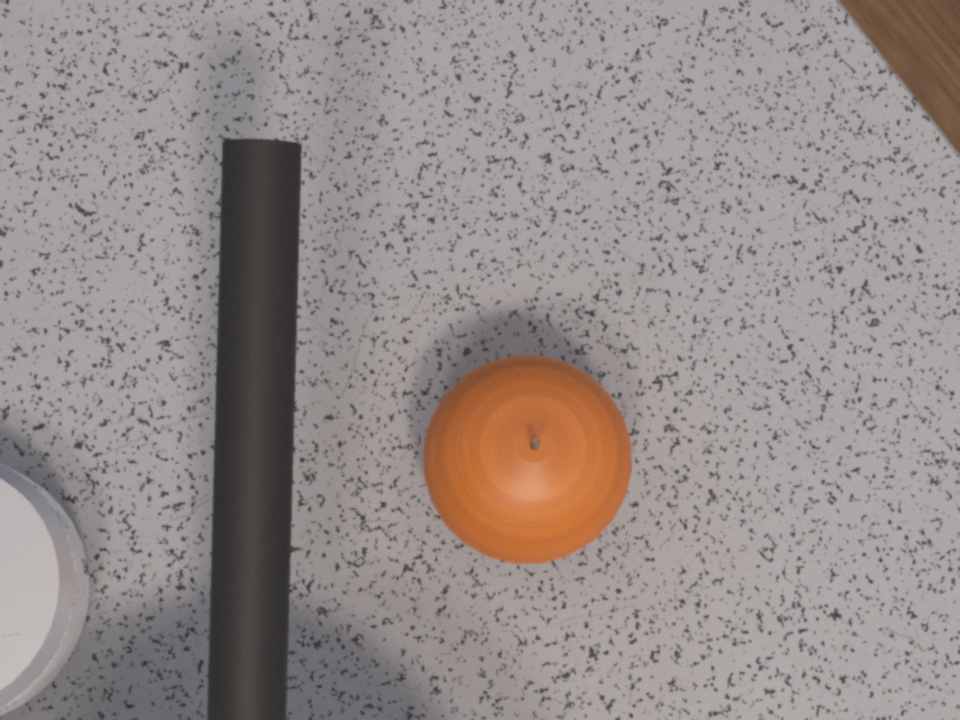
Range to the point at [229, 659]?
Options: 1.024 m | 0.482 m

0.482 m

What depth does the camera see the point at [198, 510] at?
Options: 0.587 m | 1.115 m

0.587 m

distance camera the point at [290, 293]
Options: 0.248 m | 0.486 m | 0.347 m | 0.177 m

0.486 m

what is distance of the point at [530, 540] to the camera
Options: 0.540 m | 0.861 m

0.540 m

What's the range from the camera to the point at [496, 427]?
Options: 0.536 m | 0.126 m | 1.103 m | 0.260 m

0.536 m

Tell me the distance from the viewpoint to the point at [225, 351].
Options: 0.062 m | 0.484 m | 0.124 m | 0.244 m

0.484 m

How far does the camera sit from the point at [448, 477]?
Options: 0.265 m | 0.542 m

0.542 m

